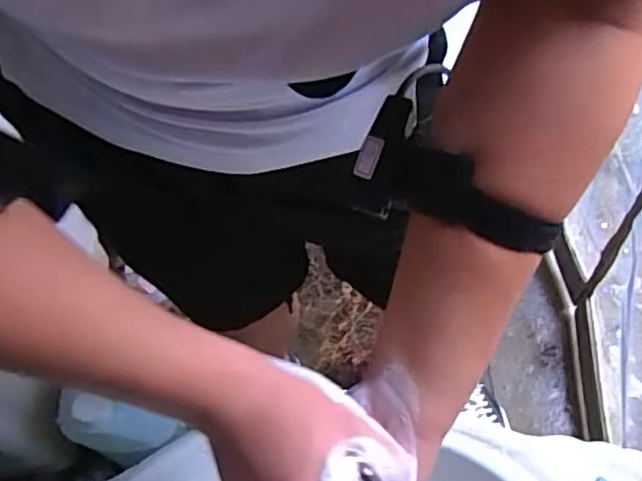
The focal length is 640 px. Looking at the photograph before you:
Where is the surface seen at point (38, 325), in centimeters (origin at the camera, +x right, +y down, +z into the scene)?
(-13.6, 4.4, 33.0)

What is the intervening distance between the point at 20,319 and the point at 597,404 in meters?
1.205

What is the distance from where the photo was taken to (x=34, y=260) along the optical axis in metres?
0.338

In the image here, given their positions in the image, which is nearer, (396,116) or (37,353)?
(37,353)

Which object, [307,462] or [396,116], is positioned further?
[396,116]

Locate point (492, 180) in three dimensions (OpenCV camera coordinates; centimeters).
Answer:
(9.3, -3.1, 34.3)

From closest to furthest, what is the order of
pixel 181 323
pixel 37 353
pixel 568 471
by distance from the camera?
pixel 37 353, pixel 181 323, pixel 568 471

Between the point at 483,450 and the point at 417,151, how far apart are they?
1.038 ft

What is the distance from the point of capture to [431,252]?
37.0 centimetres

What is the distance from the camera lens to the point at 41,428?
42.79 inches

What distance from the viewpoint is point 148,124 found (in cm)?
47.8

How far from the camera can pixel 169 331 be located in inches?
14.43

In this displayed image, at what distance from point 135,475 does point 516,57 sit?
46.1cm

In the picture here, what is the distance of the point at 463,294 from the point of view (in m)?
0.354

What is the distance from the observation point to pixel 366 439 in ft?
1.159

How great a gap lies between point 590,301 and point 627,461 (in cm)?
87.0

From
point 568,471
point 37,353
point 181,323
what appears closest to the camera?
point 37,353

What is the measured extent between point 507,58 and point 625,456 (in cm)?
39.7

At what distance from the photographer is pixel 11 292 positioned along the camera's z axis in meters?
0.324

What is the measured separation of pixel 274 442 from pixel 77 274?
13.5cm

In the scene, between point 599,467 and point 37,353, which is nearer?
point 37,353

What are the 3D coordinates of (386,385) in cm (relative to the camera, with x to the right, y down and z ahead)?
(4.1, 9.0, 38.4)

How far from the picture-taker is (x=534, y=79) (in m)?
0.332
